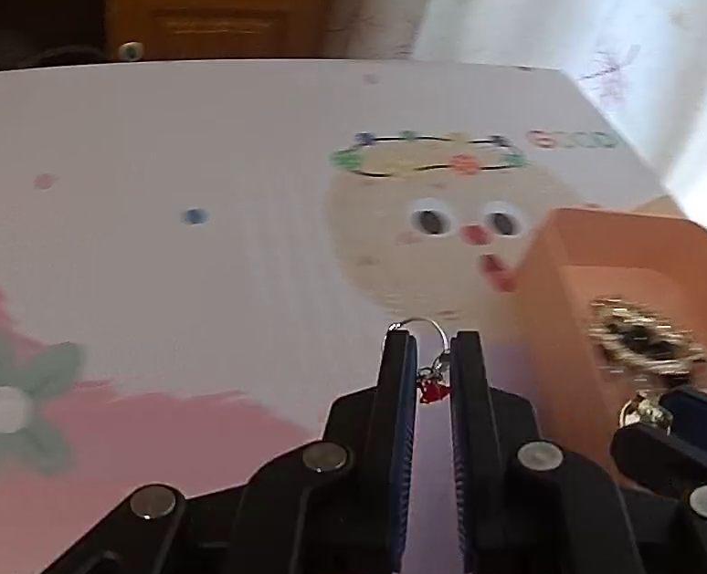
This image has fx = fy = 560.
camera proximity pixel x=549, y=59 vs pixel x=35, y=500: pixel x=35, y=500
camera range to pixel x=156, y=570: 2.6 inches
pixel x=551, y=142 z distance from camera: 15.3 inches
pixel x=180, y=245 depth estimate: 10.6 inches
